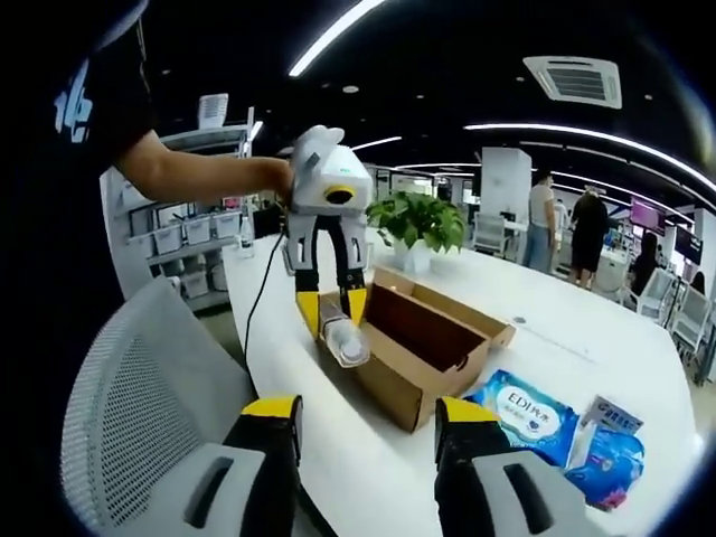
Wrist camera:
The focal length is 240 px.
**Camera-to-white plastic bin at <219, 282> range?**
2.224m

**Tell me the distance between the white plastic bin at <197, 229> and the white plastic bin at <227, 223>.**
0.328m

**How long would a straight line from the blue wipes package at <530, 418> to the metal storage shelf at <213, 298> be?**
2.660m

